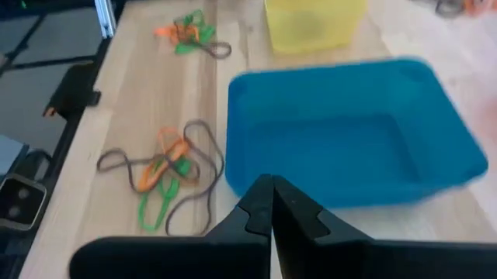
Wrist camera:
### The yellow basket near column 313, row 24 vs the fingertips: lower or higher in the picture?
Higher.

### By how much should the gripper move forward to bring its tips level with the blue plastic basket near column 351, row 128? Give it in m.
0.169 meters.

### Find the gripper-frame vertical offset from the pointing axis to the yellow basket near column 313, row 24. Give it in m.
Up by 0.082 meters.

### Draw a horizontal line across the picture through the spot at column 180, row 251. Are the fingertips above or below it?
Above.

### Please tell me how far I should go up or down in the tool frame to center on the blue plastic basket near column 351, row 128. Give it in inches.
Down by 1.1 inches.

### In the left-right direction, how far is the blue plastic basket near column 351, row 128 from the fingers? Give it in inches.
Right by 4.0 inches.

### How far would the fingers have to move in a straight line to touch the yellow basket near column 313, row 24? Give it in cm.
27.8 centimeters.

